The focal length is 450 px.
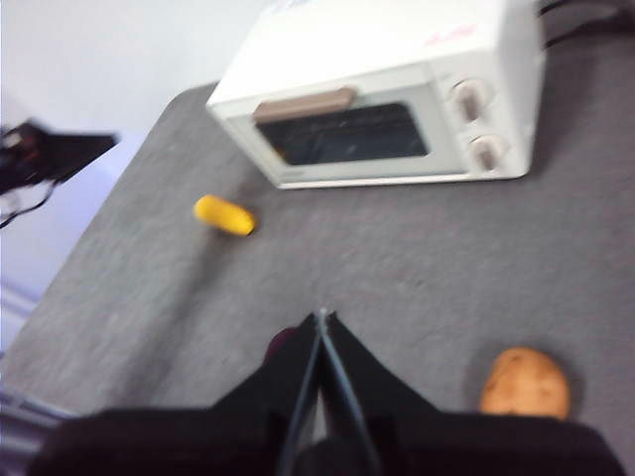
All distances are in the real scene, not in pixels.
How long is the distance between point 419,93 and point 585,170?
217 millimetres

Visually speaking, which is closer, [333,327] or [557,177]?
[333,327]

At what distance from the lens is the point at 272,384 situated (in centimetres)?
8.7

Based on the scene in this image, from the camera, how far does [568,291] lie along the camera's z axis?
441mm

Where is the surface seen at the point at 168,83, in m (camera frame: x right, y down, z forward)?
(-0.408, -0.397, 1.164)

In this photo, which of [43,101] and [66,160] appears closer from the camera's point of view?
[66,160]

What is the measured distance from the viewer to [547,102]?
0.58m

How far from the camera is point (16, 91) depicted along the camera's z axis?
139.2 cm

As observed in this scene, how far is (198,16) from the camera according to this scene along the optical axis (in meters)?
0.95

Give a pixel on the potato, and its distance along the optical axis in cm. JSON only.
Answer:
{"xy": [526, 383], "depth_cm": 36.3}

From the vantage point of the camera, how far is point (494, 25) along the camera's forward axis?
1.294 ft

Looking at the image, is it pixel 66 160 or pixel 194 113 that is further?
pixel 194 113

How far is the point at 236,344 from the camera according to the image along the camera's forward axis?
59.6 cm

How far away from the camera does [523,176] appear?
53.8cm

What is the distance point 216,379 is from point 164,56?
835 millimetres

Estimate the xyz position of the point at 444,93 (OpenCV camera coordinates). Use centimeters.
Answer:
(11.6, -14.0, 43.9)

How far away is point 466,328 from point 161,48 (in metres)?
0.97

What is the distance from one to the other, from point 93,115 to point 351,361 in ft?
5.01
